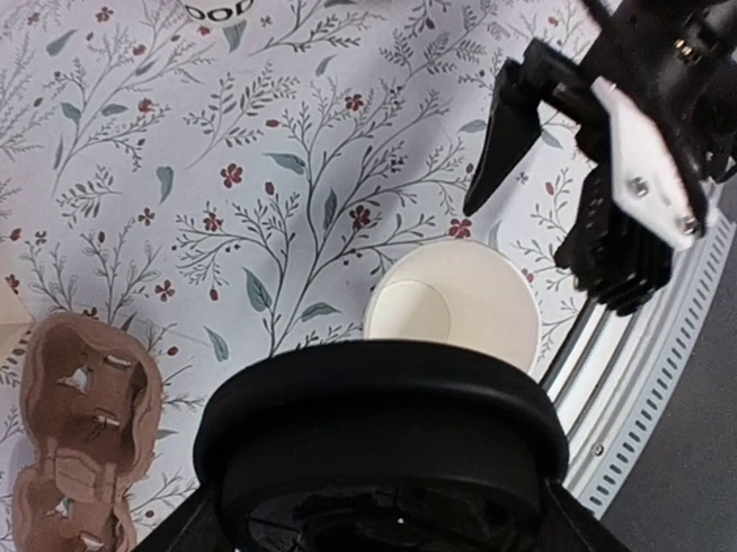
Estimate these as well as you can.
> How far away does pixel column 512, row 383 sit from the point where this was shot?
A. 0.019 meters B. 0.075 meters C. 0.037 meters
B. 0.075 meters
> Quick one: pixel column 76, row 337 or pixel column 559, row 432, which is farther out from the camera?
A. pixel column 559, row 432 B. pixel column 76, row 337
B. pixel column 76, row 337
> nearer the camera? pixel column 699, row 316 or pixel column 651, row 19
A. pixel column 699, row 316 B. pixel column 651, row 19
B. pixel column 651, row 19
